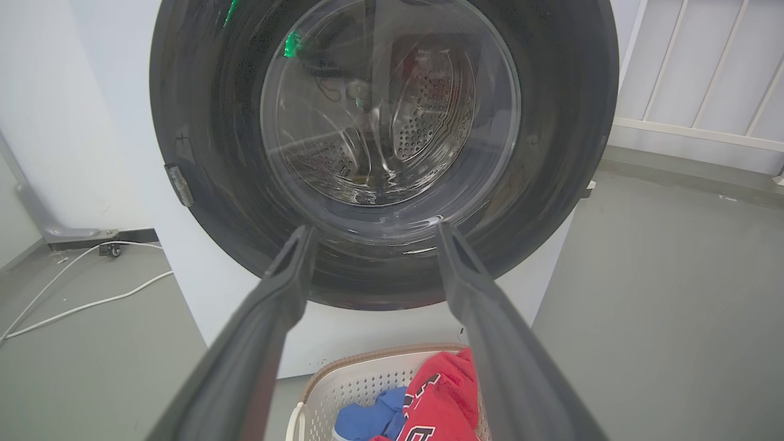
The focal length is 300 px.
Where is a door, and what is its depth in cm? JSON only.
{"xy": [209, 122], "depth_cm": 30.9}
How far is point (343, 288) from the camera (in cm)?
41.1
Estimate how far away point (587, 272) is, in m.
0.862
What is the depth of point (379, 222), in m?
0.447
